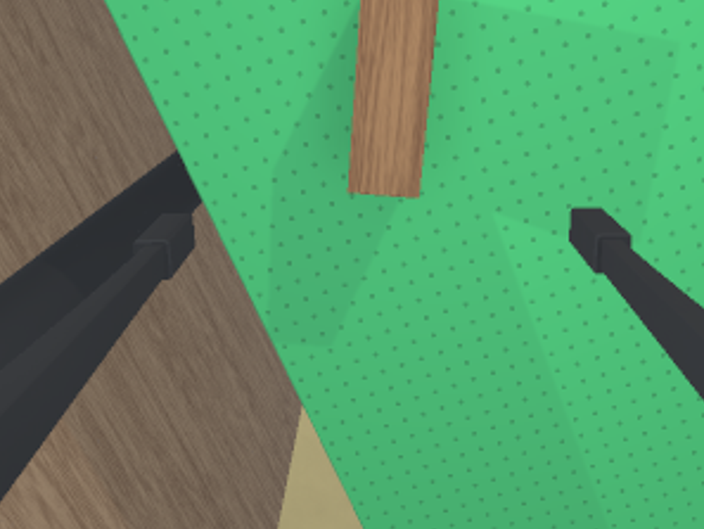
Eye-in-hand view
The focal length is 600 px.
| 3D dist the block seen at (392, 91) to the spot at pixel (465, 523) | 372 millimetres |
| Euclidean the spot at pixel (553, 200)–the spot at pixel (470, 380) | 153 millimetres |
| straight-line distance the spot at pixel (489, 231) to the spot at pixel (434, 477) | 212 millimetres |
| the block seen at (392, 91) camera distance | 319 millimetres |
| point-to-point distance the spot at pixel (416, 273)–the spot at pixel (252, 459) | 860 millimetres |
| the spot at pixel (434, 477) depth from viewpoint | 513 millimetres |
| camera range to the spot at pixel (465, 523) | 530 millimetres |
